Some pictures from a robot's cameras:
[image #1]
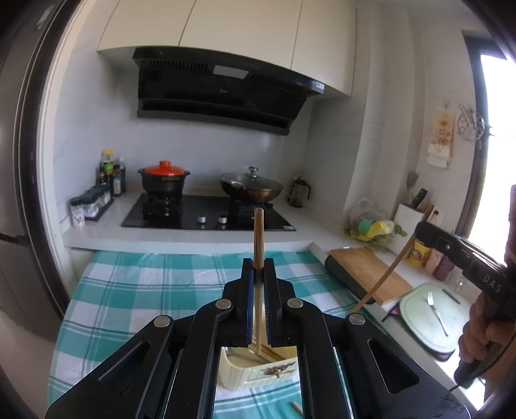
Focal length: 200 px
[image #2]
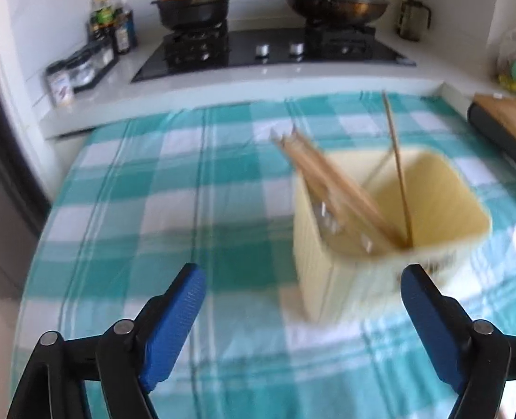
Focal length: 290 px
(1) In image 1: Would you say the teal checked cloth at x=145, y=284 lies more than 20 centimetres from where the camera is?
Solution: Yes.
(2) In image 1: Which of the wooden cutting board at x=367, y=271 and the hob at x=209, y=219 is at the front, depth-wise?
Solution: The wooden cutting board.
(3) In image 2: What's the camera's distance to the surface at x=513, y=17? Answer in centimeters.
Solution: Approx. 47 centimetres.
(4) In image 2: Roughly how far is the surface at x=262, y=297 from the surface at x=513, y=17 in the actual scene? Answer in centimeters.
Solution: Approx. 104 centimetres.
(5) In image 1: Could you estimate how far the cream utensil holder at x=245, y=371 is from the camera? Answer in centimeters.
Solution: Approx. 23 centimetres.
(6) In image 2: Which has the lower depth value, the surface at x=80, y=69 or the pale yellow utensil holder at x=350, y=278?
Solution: The pale yellow utensil holder at x=350, y=278.
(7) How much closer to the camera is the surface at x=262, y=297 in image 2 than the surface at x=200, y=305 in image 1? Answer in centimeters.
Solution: 17 centimetres.
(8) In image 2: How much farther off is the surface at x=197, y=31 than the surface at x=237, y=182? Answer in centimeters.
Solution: Approx. 27 centimetres.
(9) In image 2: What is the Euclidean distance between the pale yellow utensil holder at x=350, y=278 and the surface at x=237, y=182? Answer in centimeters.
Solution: Approx. 27 centimetres.
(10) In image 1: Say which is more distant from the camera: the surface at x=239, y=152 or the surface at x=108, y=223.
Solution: The surface at x=239, y=152.
